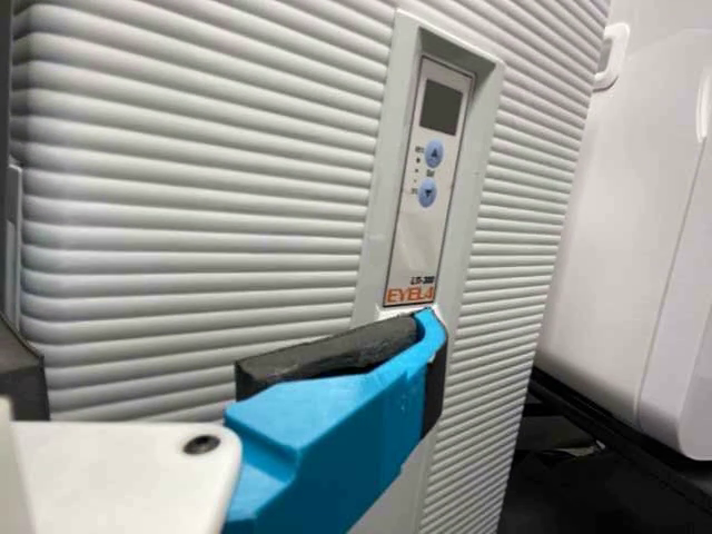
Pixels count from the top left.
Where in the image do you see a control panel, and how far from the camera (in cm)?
[432, 184], 24.4 centimetres

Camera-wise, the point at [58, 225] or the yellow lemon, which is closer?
No yellow lemon in view, so I can't say.

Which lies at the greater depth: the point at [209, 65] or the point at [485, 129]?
The point at [485, 129]

